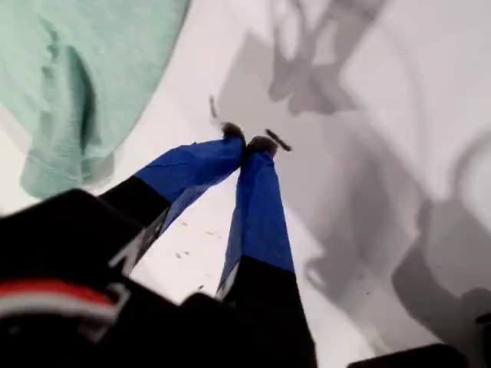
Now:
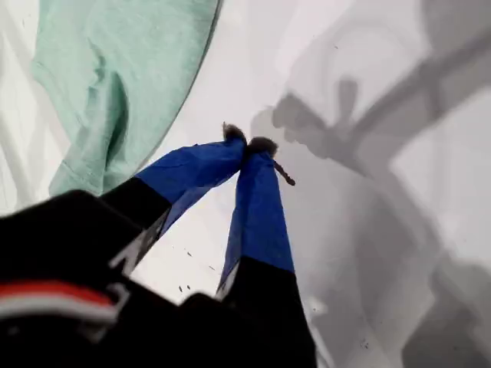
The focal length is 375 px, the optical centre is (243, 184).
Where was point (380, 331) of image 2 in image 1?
[374, 265]
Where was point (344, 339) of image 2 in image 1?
[341, 276]
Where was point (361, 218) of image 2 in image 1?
[353, 172]
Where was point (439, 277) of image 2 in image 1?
[424, 214]
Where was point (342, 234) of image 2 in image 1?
[335, 187]
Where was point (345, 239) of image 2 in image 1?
[338, 191]
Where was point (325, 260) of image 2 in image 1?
[321, 211]
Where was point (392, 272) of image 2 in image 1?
[382, 215]
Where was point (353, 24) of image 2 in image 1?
out of view
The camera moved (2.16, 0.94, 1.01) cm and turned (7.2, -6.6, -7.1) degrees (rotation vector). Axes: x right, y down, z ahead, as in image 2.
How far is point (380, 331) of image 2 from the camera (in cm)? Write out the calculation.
Same point in image 1: (374, 265)
Lens distortion: small
With the camera's turn undone = (374, 265) rotated by (-7.2, 6.6, 7.1) degrees = (416, 341)
Disparity in x = 416 - 380 = 36 px
Pixels from centre = 416 - 243 = 173 px
Depth = (focal length * move right - pixels from centre * move ahead) / disparity = (375 * 2.16 - 173 * 1.01) / 36 = (810 - 174.73) / 36 = 635.27 / 36 = 17.6 cm
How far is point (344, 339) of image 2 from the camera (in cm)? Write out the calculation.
Same point in image 1: (341, 276)
Lens distortion: small
With the camera's turn undone = (341, 276) rotated by (-7.2, 6.6, 7.1) degrees = (378, 348)
Disparity in x = 378 - 344 = 34 px
Pixels from centre = 378 - 243 = 135 px
Depth = (focal length * move right - pixels from centre * move ahead) / disparity = (375 * 2.16 - 135 * 1.01) / 34 = (810 - 136.35) / 34 = 673.65 / 34 = 19.8 cm
